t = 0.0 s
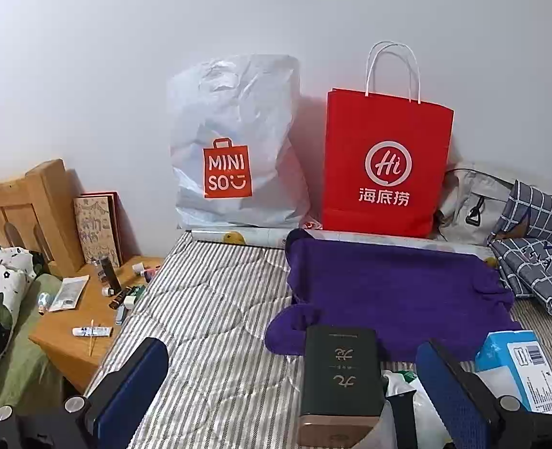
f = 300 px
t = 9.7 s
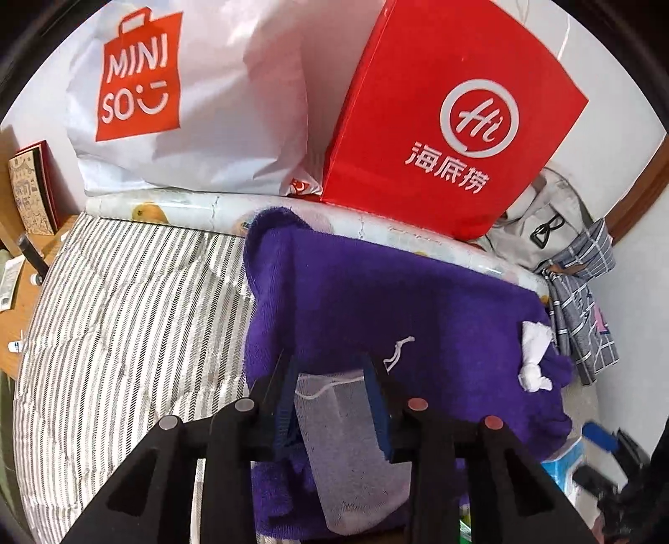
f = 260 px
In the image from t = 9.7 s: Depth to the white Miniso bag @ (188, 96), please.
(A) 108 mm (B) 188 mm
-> (A)
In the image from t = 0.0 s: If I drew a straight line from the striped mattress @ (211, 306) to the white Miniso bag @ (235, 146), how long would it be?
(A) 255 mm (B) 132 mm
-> (A)
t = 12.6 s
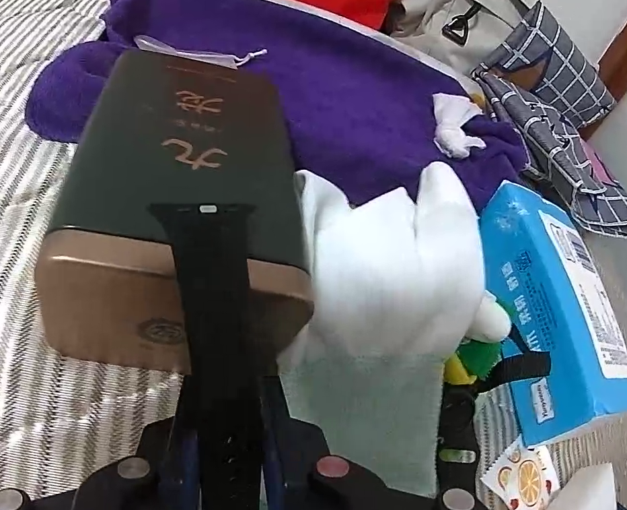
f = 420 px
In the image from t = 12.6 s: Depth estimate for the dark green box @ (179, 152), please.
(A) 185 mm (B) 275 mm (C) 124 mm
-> (C)
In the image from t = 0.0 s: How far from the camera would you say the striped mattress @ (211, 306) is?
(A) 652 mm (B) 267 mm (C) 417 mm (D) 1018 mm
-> (C)
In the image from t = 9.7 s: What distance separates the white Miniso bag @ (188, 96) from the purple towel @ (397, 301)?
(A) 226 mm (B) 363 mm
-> (A)
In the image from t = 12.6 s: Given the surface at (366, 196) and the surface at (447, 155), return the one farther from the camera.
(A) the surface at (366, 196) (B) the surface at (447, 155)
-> (B)
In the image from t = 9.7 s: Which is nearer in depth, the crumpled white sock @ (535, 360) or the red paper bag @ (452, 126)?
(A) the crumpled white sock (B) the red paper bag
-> (B)
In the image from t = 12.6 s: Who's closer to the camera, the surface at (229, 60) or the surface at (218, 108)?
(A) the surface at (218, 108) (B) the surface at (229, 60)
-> (A)
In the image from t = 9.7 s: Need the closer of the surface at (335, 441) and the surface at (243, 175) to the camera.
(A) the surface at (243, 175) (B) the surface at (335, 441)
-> (B)
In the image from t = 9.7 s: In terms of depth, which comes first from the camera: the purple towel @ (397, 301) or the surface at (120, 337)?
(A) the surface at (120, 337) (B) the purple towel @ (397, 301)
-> (A)
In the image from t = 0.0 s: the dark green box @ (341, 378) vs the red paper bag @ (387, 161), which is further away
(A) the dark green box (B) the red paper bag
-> (B)
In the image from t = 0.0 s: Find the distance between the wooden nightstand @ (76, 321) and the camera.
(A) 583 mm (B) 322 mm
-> (A)
